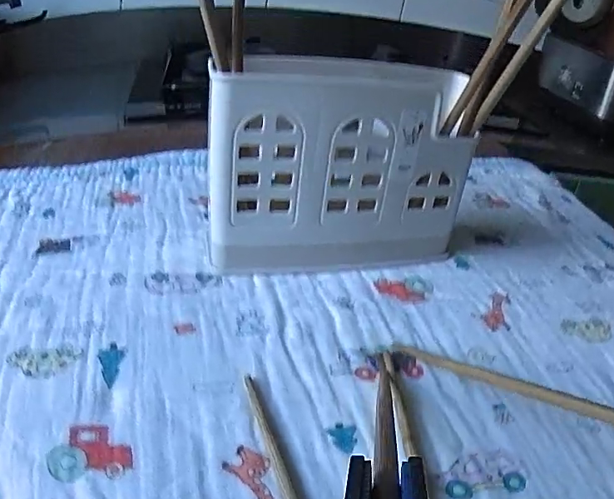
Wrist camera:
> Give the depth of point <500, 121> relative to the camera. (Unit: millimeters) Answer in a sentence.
The z-distance from the camera to point <500, 121> is 905 millimeters.
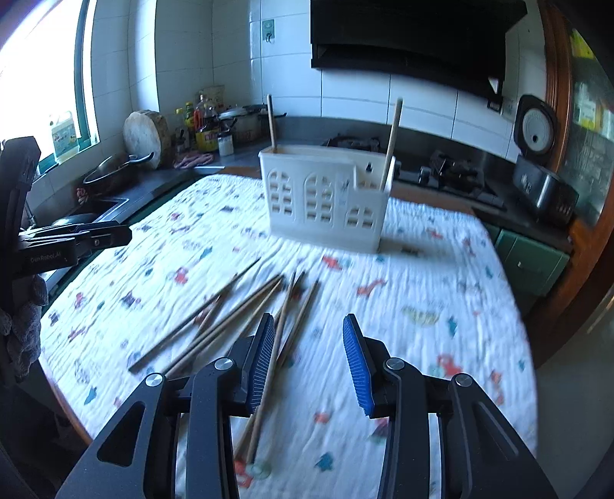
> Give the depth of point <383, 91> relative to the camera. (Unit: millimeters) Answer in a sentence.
The z-distance from the camera to point <383, 91> is 845 millimeters.
